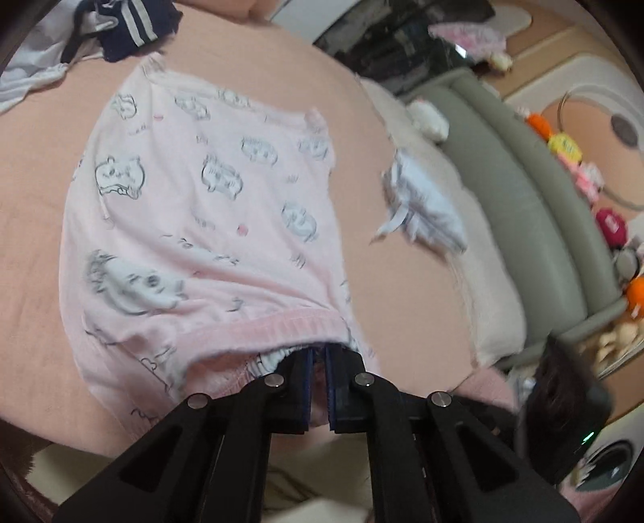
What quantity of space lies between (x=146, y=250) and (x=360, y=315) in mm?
185

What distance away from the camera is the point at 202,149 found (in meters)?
0.164

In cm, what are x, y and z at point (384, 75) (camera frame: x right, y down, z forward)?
(58.6, -164.5, 161.7)

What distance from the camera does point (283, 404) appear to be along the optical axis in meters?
0.069

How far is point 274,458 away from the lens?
0.122 meters

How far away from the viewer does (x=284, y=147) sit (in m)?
0.243

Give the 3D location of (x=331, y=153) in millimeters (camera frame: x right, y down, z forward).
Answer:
(18, -143, 295)

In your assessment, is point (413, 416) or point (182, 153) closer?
point (413, 416)

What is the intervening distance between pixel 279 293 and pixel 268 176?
4.47 inches

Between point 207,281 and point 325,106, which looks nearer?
point 207,281

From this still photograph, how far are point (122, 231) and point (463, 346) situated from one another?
49.2 cm

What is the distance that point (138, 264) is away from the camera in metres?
0.105

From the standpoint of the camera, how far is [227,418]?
0.200ft

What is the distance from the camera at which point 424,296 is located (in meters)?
0.338

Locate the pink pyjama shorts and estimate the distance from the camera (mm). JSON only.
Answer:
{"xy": [209, 200], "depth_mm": 155}

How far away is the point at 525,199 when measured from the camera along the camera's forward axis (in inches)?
27.43

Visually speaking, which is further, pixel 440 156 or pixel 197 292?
pixel 440 156

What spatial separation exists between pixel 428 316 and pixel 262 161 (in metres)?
0.291
